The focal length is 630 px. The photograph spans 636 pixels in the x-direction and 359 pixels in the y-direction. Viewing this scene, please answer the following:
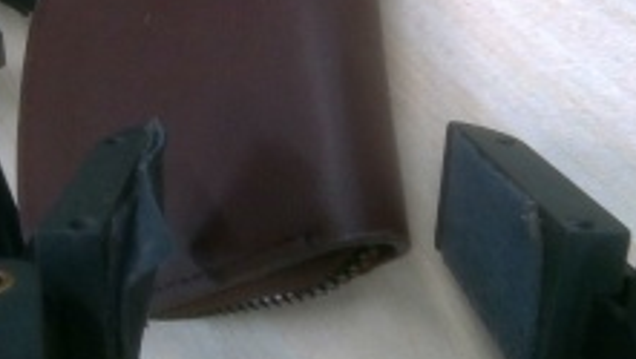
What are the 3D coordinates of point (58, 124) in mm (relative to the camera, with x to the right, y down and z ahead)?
(-57, -12, 131)

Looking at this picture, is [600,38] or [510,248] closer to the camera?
[510,248]

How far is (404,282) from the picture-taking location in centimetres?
12.1

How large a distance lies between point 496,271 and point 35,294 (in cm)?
5.5

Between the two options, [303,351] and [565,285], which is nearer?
[565,285]

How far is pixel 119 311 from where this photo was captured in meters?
0.071

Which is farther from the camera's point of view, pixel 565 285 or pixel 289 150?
pixel 289 150

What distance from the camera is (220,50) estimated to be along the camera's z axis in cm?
10.7

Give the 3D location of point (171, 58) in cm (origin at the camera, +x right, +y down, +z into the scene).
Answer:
(-2.8, -2.3, 11.5)

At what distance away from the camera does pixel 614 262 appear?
0.234 ft

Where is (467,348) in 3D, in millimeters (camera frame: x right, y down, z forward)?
(25, 29, 114)

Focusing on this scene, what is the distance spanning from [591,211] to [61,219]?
0.193 feet

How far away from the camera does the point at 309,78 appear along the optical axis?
0.095 metres

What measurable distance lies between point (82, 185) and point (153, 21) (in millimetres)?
58

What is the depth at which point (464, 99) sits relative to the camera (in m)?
0.125

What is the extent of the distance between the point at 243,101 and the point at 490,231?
0.042 meters

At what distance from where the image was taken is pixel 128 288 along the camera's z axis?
0.074 metres

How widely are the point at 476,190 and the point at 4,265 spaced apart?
0.059m

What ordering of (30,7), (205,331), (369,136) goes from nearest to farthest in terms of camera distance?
(369,136) → (205,331) → (30,7)

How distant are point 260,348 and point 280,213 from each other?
48 millimetres

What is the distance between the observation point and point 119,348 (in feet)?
0.236

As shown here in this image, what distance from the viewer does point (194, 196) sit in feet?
0.329

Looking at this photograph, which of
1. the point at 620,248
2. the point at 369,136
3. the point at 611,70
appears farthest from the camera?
the point at 611,70
